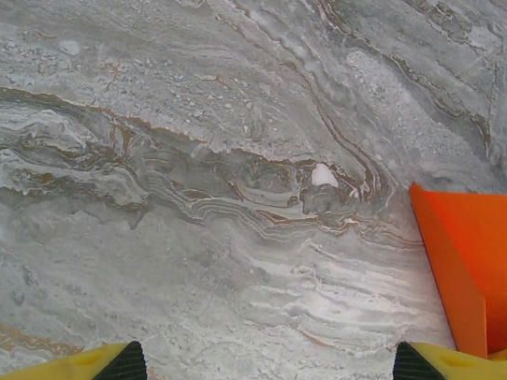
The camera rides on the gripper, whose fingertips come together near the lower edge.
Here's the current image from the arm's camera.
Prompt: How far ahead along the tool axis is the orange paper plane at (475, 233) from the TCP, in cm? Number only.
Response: 15

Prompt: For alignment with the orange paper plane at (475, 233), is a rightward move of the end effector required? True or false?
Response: True.

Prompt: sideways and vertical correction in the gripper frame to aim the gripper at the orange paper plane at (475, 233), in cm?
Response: right 14 / down 4

